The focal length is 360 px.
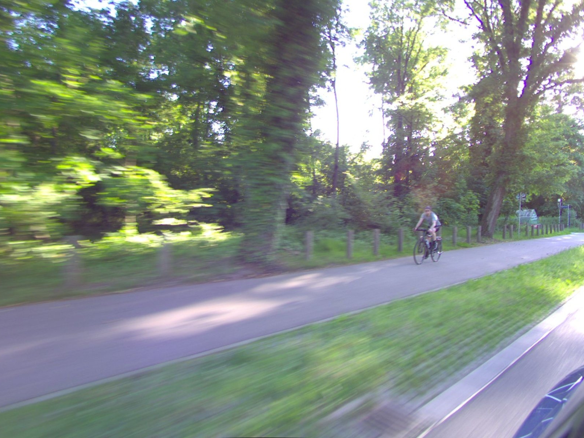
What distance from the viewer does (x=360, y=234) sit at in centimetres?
1561

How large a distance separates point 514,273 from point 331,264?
4393 mm

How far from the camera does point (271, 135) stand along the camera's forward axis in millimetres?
7838

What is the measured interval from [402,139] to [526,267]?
21843 millimetres

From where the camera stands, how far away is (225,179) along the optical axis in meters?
15.7

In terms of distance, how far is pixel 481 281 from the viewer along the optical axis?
798 cm

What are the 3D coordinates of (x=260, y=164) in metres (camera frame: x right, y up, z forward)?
(-0.70, 1.16, 7.91)

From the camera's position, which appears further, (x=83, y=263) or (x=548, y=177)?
(x=548, y=177)

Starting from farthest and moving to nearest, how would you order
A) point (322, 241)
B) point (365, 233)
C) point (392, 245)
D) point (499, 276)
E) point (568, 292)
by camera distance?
point (365, 233) > point (392, 245) > point (322, 241) > point (499, 276) > point (568, 292)

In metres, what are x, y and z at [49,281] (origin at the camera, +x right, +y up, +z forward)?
(-3.90, -0.97, 5.56)

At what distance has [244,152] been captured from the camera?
8447 millimetres

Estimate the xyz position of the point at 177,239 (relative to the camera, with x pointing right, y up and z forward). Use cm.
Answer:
(-291, -51, 898)

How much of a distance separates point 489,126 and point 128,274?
101 ft

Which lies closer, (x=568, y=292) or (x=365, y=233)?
(x=568, y=292)

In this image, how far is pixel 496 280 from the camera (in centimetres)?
830

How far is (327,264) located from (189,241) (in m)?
3.59

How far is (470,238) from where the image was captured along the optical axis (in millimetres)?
17819

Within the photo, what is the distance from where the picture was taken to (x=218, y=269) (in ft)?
24.4

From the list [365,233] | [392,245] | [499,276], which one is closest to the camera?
[499,276]

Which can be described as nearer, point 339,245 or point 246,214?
point 246,214

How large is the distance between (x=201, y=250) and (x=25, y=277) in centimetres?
378

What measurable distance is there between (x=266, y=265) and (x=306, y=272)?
95 centimetres

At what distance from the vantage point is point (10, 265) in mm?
6107
